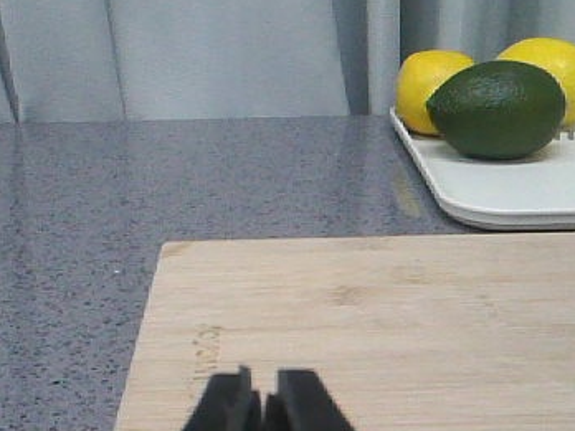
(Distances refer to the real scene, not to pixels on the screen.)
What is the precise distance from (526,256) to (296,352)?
13.3 centimetres

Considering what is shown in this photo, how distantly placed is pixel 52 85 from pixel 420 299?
17.49 inches

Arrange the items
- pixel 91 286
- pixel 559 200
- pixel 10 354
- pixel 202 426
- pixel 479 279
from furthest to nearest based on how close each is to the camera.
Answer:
pixel 559 200
pixel 91 286
pixel 479 279
pixel 10 354
pixel 202 426

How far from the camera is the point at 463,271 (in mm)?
349

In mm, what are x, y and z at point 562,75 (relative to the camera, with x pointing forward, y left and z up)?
(588, -195, 99)

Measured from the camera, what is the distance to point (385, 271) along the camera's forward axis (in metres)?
0.348

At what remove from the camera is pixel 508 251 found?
0.369 m

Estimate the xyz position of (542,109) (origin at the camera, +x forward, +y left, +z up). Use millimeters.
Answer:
(518, -160, 66)

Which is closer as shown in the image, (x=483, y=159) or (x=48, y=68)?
(x=483, y=159)

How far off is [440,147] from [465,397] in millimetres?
344

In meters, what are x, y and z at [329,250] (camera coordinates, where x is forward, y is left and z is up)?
(0.371, -0.019, -0.016)

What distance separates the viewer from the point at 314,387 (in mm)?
111

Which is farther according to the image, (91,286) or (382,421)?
(91,286)

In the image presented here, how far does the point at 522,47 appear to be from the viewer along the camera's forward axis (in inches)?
24.33

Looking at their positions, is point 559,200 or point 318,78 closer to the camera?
point 559,200

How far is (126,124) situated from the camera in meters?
0.670

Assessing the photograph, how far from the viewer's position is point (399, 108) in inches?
24.00

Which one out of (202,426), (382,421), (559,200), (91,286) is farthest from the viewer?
(559,200)

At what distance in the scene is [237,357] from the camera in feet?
0.922

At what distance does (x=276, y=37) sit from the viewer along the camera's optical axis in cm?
66.5

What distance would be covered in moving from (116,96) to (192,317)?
0.405m

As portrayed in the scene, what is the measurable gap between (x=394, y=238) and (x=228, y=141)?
25.8 cm

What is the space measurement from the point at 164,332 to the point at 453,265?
133 millimetres
